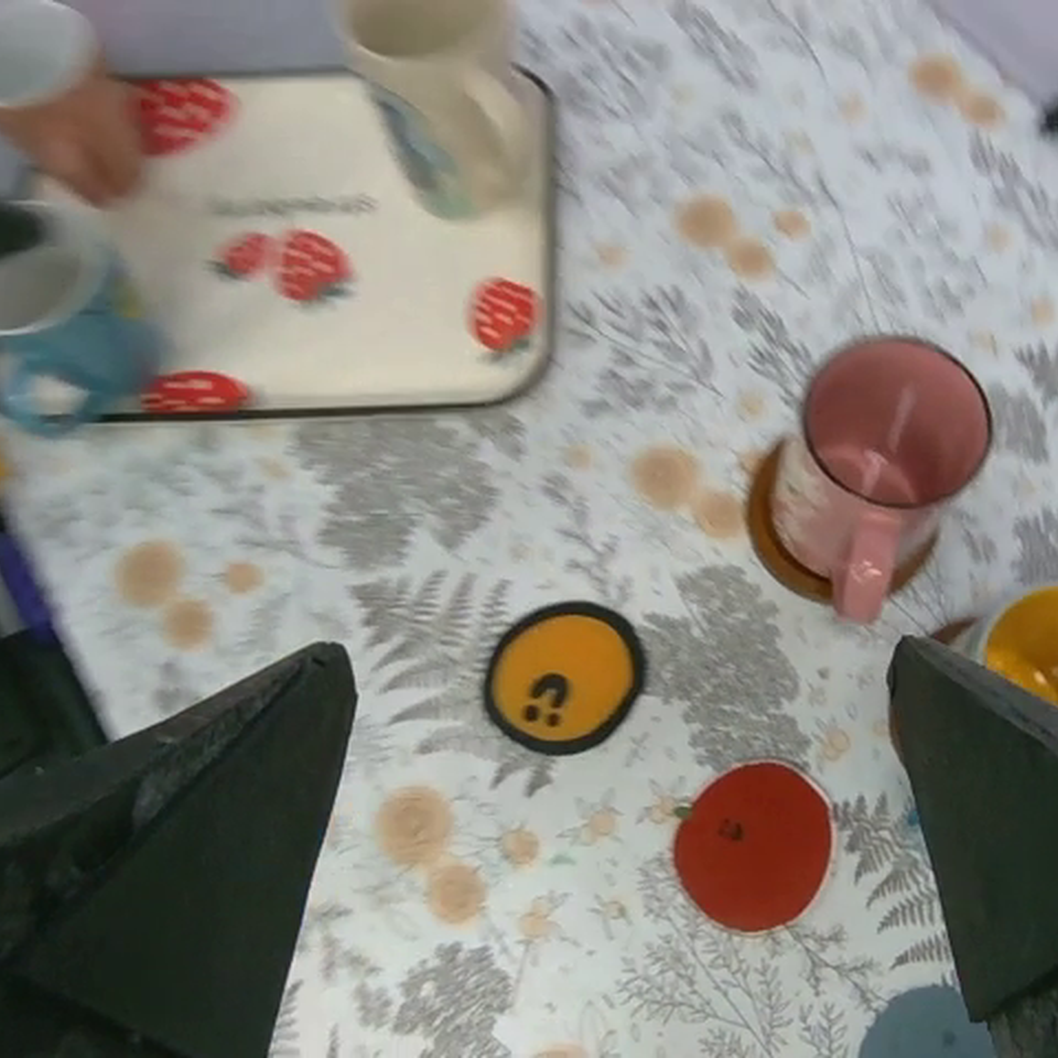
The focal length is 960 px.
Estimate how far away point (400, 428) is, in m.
0.58
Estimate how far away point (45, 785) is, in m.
0.09
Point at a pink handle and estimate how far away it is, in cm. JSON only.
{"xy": [860, 585], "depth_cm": 43.2}
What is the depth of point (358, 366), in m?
0.59
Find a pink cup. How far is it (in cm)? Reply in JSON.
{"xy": [887, 452], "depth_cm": 47.4}
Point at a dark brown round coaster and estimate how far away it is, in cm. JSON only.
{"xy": [801, 583], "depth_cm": 52.8}
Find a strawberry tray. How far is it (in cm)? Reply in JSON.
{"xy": [340, 307], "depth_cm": 60.2}
